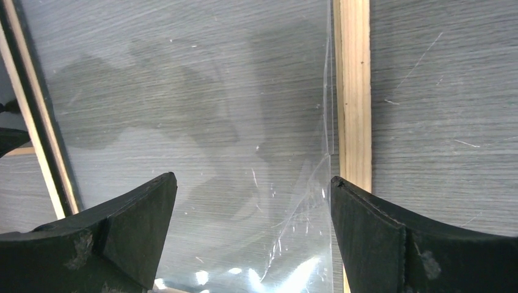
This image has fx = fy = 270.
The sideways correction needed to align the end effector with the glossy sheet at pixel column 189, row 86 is 1.9 in left.
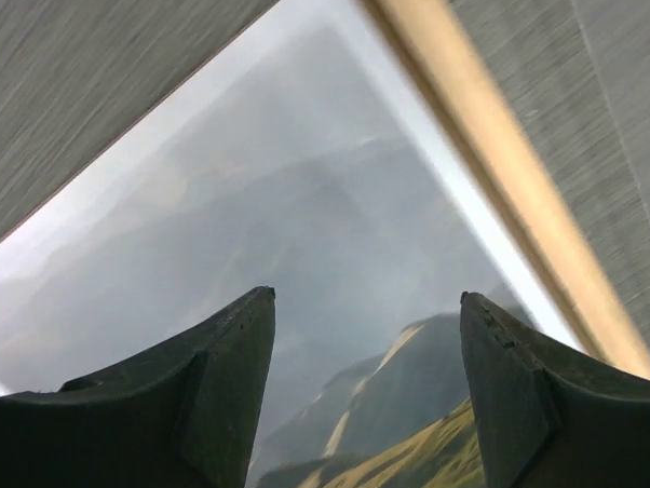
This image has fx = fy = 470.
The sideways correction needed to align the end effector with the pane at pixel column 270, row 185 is 1.7 in left.
